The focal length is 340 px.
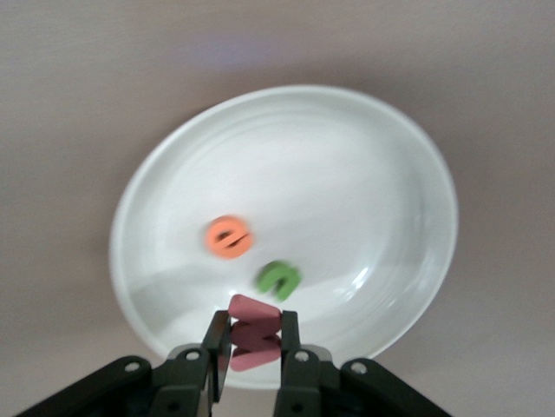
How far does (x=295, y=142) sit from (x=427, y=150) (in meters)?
0.07

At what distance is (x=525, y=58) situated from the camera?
193 mm

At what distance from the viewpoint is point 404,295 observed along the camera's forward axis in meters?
0.23

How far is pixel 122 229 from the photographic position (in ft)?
0.56

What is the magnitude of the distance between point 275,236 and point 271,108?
0.08m

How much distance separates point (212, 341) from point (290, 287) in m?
0.10

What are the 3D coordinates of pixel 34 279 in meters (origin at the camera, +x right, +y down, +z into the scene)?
(-0.149, 0.042, 0.202)

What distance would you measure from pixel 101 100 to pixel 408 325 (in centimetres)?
23.2

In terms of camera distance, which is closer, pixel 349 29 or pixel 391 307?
pixel 349 29

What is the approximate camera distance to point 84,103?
0.17 metres

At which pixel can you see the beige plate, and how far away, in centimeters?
(391,175), 19.9 centimeters

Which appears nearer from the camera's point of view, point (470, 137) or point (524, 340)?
point (470, 137)

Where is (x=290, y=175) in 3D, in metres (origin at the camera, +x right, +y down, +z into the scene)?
(0.006, -0.020, 0.196)

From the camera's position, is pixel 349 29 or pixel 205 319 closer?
pixel 349 29

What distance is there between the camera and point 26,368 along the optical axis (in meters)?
0.23

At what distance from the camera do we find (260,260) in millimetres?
216

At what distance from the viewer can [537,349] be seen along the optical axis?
301mm

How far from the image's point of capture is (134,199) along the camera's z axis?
0.17 m
